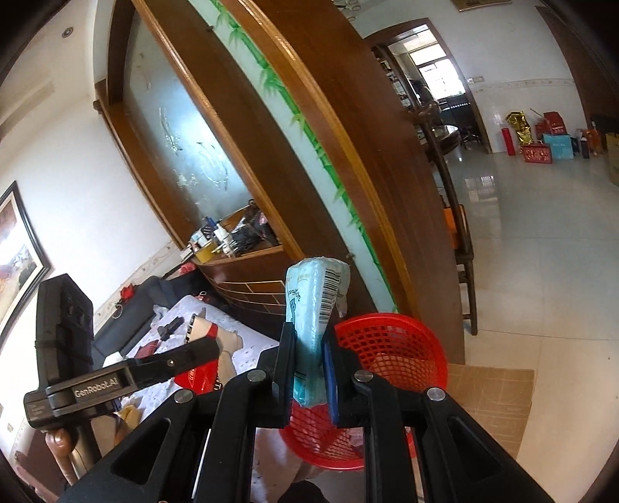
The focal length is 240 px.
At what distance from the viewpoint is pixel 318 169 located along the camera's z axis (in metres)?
0.533

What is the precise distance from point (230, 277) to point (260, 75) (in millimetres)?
720

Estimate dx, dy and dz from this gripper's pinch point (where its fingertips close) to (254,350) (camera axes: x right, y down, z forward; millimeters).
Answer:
(-101, 126, 312)

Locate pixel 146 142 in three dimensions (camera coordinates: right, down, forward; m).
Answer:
(-1.050, -0.830, 1.144)

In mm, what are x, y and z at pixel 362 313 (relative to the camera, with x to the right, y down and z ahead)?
(181, 144, 728)

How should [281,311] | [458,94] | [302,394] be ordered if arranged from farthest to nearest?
[458,94] > [281,311] > [302,394]

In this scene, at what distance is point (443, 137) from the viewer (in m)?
1.259

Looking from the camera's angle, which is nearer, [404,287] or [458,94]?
[404,287]

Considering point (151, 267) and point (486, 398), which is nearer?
point (486, 398)

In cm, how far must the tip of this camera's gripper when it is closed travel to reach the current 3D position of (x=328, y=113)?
28.2

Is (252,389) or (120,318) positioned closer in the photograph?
(252,389)

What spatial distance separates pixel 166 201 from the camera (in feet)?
4.551

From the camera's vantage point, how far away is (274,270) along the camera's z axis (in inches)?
27.11

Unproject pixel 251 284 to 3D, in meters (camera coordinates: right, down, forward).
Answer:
(-0.193, 0.059, 0.840)

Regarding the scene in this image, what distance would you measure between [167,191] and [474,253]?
7.093 feet

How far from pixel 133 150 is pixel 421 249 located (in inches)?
71.09

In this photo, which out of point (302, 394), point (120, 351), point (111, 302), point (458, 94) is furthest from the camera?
point (458, 94)

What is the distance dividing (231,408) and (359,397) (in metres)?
0.042

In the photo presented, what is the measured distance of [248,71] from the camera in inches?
16.45

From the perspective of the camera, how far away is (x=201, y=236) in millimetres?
1144

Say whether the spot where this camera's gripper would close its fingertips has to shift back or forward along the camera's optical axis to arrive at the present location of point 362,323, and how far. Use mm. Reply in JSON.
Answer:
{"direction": "forward", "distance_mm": 197}

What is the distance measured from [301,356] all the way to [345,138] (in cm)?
28.8

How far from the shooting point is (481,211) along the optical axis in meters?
1.641

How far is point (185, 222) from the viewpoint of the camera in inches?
58.29

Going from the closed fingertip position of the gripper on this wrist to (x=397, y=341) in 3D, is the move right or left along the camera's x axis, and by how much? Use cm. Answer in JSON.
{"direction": "right", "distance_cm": 12.6}

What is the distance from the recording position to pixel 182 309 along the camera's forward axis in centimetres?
89.2

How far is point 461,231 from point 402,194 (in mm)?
479
